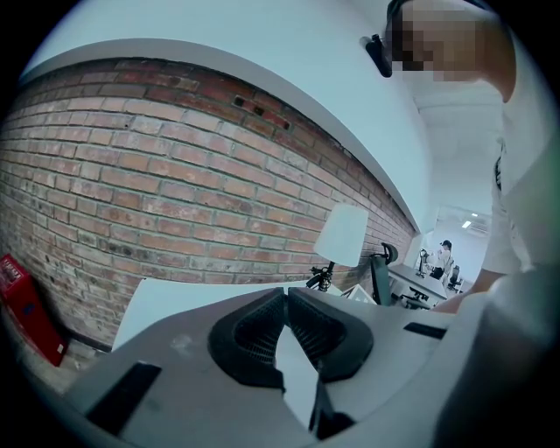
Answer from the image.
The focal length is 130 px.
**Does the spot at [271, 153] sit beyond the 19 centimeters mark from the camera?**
Yes

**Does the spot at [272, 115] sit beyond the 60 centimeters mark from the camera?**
No

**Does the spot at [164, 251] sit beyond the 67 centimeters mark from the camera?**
No

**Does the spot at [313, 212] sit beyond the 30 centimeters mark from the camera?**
Yes

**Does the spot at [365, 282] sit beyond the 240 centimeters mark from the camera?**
No

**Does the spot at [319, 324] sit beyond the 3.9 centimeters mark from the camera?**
Yes

